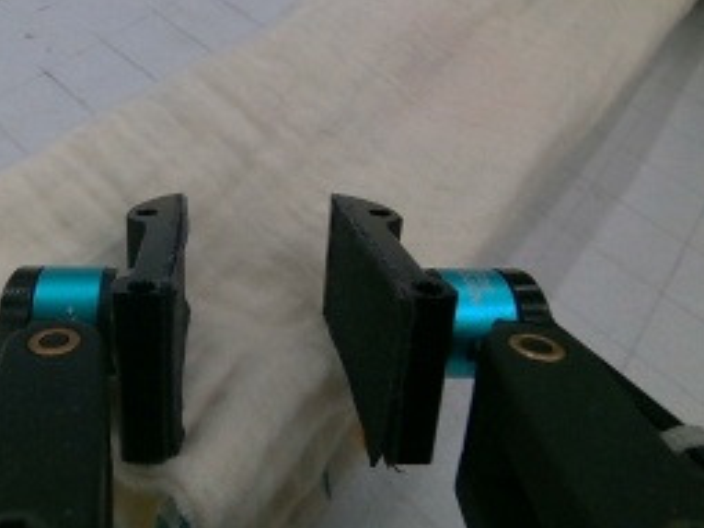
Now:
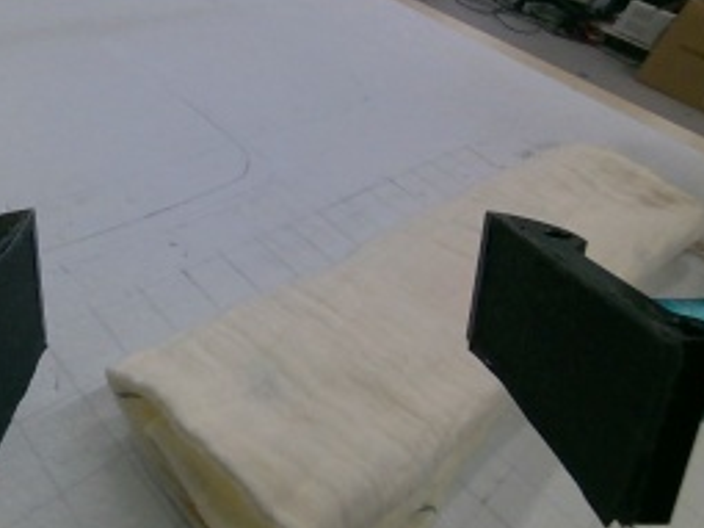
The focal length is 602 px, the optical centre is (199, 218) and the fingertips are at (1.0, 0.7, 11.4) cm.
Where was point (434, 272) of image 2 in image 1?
[416, 30]
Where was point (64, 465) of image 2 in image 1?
out of view
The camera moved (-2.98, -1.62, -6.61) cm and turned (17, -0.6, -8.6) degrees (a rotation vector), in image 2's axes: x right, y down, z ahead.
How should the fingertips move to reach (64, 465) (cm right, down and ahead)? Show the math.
Match in image 1: out of view, so can't triangulate
Depth by eye ≈ 16.0 cm
Right of the camera = (x − centre x) × depth ÷ focal length = (64 − 199) × 16.0 ÷ 602 = -3.6 cm
Down from the camera = (y − centre y) × depth ÷ focal length = (465 − 218) × 16.0 ÷ 602 = 6.6 cm
From the fingertips = (right, down, depth) − fingertips = (-3.6, 6.6, 16.0) − (1.0, 0.7, 11.4) = (-4.6, 5.9, 4.6) cm
Between the fingers? no
